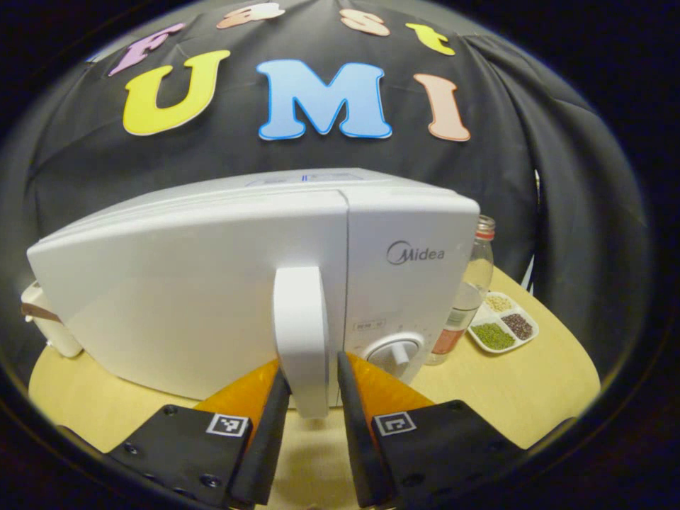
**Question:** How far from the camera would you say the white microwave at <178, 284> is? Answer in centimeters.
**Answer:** I'd estimate 10.3 centimeters.

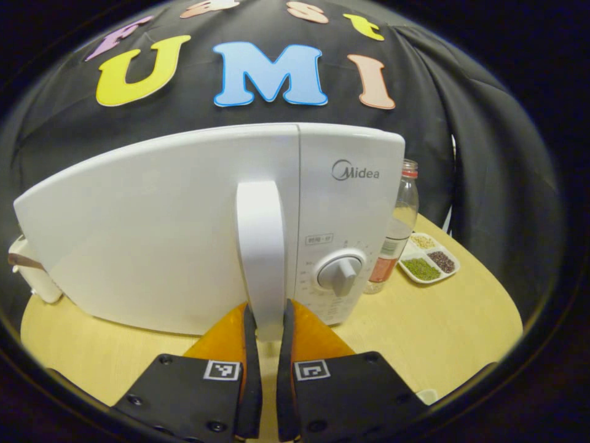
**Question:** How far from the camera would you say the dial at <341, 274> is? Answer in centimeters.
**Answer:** I'd estimate 13.8 centimeters.

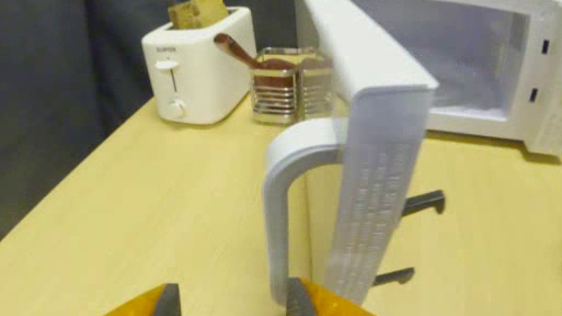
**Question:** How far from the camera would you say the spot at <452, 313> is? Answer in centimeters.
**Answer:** I'd estimate 28.2 centimeters.

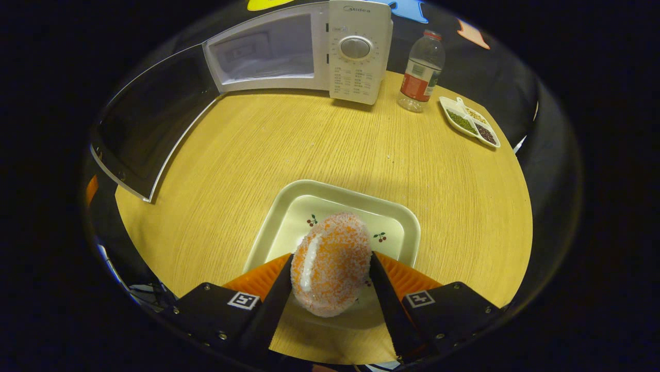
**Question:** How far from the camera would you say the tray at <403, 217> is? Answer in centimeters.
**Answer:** I'd estimate 16.1 centimeters.

